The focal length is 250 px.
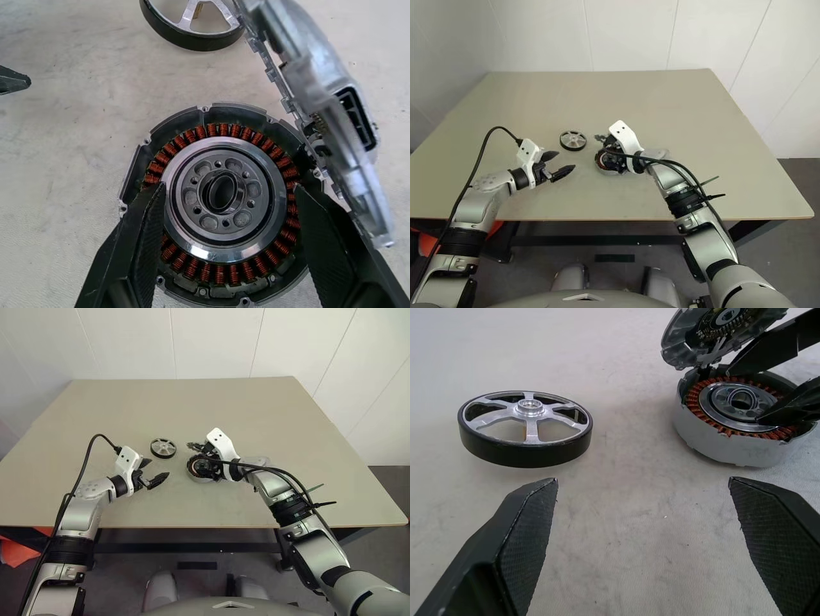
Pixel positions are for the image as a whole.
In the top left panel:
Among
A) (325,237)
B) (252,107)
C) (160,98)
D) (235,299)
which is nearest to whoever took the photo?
(325,237)

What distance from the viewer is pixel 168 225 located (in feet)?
0.365

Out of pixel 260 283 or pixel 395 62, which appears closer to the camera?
pixel 260 283

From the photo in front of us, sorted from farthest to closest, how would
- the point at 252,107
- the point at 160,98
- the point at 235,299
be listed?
the point at 160,98, the point at 252,107, the point at 235,299

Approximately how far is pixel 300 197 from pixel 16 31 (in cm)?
23.6

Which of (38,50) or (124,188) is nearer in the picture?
(124,188)

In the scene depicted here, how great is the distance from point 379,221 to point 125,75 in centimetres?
16.5

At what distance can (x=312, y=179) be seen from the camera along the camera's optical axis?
0.117 m

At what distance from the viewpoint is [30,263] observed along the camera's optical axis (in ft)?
0.414

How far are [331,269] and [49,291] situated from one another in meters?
0.125

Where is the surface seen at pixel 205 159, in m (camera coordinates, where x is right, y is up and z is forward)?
(0.002, -0.003, 0.123)

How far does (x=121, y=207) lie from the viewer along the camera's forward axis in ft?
0.366

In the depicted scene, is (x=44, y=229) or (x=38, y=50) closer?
(x=44, y=229)

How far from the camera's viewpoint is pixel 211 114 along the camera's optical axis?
5.30 inches

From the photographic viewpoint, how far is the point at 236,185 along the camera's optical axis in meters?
0.116

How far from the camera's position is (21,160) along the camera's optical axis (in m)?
0.151

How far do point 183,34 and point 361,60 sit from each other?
0.125 m

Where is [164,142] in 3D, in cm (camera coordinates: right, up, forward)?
(-2.0, 0.6, 13.5)

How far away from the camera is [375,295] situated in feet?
0.189

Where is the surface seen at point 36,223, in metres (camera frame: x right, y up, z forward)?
(-0.089, -0.037, 0.135)

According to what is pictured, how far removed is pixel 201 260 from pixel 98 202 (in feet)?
0.219

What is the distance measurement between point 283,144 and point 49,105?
5.88 inches

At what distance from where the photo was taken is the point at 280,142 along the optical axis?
0.130 meters
